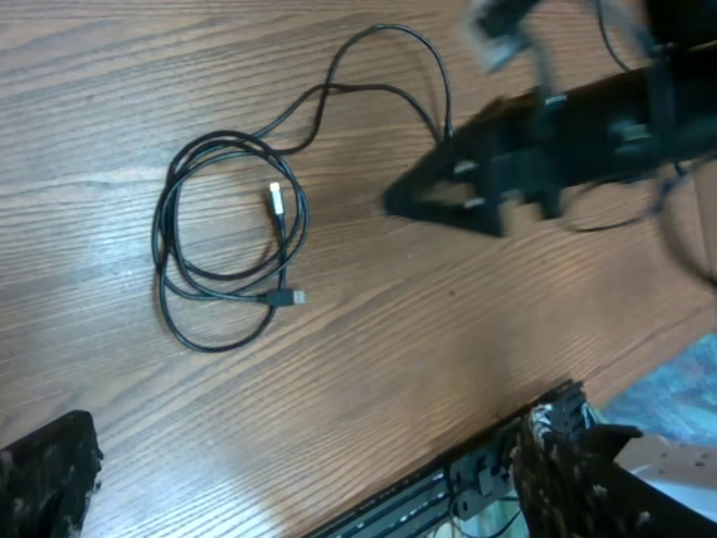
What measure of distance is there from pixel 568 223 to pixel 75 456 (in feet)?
2.272

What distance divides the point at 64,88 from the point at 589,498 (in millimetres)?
426

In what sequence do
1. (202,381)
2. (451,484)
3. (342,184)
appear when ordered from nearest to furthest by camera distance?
(202,381), (342,184), (451,484)

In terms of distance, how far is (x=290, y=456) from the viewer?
454 mm

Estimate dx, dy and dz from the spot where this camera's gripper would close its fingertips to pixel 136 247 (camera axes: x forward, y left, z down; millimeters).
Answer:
(290, 173, -52)

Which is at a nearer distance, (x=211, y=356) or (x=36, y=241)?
(x=36, y=241)

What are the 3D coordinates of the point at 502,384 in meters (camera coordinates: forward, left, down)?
(0.607, -0.173, 0.141)

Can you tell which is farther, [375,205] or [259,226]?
[375,205]

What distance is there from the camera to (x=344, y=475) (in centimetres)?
48.5

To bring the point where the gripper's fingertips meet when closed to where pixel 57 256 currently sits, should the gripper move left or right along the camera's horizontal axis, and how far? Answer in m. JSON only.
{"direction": "left", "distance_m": 0.222}

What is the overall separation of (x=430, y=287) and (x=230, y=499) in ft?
0.974

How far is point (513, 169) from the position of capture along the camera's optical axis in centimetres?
27.4

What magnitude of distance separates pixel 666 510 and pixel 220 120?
1.408ft

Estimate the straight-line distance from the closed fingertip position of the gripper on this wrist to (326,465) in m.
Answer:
0.412

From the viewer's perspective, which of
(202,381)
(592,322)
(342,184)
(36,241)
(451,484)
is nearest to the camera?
(36,241)

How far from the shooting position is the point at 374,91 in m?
0.517

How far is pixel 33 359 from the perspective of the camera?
0.343 meters

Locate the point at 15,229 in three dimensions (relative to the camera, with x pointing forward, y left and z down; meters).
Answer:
(0.338, 0.256, -0.030)

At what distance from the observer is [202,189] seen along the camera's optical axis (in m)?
0.415

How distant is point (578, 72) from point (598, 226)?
0.217m

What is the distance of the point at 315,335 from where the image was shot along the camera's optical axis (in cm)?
47.2

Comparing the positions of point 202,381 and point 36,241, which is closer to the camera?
point 36,241

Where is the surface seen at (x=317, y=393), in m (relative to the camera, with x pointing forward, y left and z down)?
(0.471, 0.041, 0.121)

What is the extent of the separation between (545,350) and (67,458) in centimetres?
64.5

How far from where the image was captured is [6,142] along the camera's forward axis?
33.7cm

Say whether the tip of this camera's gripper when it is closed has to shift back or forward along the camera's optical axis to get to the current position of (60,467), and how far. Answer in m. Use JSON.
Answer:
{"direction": "back", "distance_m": 0.018}

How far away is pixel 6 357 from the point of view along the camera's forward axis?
0.333 m
